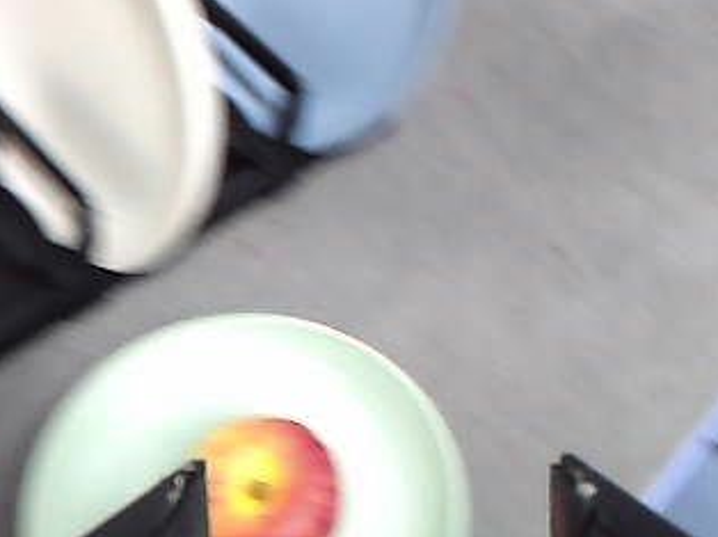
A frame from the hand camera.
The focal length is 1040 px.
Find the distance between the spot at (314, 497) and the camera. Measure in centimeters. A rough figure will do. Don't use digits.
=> Forty-five centimetres
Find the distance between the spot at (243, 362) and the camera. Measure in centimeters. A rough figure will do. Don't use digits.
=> Fifty-four centimetres
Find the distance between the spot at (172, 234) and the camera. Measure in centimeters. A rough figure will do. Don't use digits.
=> Fifty centimetres
